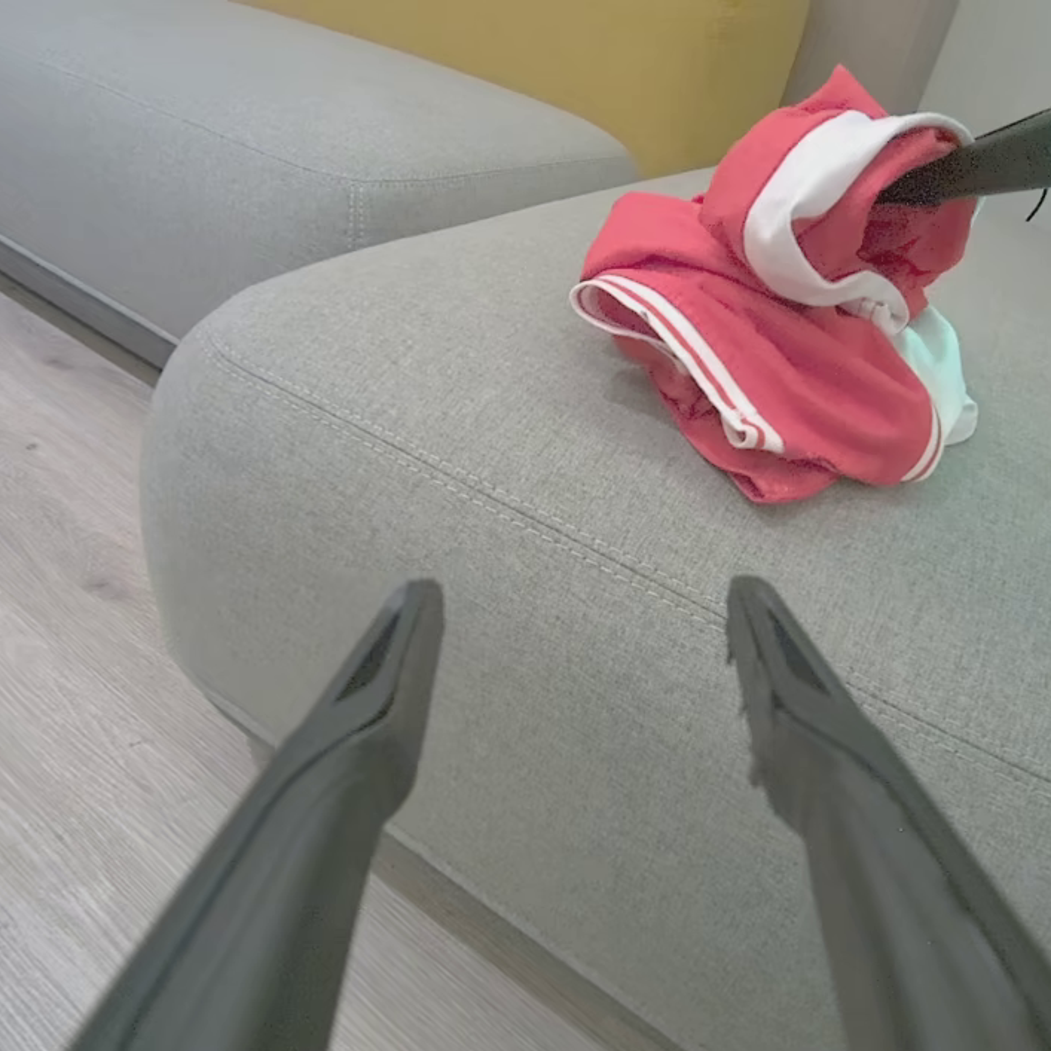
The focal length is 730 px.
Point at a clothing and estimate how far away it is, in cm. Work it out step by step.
Pixel: (749, 287)
Endpoints: (730, 151), (922, 477)
Span in the image = √((922 - 730)² + (477 - 151)²) = 378 px
Real span ≈ 16.0 cm
Distance from the camera = focal length × real span / span in the image = 730 × 16.0 / 378 = 30.9 cm
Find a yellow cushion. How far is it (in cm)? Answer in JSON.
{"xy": [663, 69], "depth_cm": 99.0}
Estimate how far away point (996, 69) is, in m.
1.20
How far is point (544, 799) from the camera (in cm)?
32.0
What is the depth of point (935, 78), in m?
1.24
